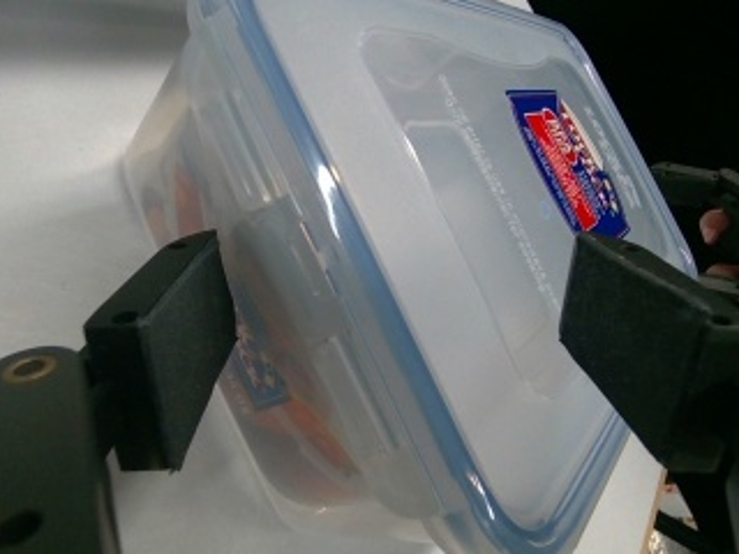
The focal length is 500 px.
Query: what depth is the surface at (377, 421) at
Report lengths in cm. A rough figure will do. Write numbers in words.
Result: Eight centimetres.
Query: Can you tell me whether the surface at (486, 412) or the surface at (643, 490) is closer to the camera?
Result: The surface at (486, 412).
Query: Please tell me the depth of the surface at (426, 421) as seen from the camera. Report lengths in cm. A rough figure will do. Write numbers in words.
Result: Eight centimetres.
